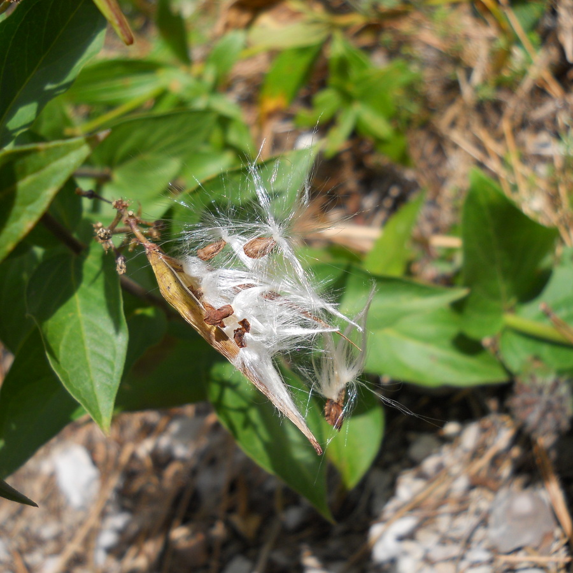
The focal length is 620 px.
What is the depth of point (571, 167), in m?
0.251
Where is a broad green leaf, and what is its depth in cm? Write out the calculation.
Location: (81, 326)
Opposite edges: (66, 253), (104, 430)
Size in pixels = √((104 − 66)² + (430 − 253)²) = 181 px
Real size ≈ 4.3 cm
Depth = focal length × real size / size in pixels = 620 × 4.3 / 181 = 14.7 cm
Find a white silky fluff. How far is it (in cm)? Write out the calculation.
Location: (272, 294)
Opposite edges: (219, 214), (337, 397)
Size in pixels = √((337 − 219)² + (397 − 214)²) = 218 px
Real size ≈ 5.2 cm
Depth = focal length × real size / size in pixels = 620 × 5.2 / 218 = 14.8 cm
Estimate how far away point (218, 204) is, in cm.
17.2
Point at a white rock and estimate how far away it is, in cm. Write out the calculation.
Location: (519, 519)
Opposite edges: (488, 535), (549, 505)
Size in pixels = √((549 − 488)² + (535 − 505)²) = 68 px
Real size ≈ 2.4 cm
Depth = focal length × real size / size in pixels = 620 × 2.4 / 68 = 21.9 cm
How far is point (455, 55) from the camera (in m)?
0.305
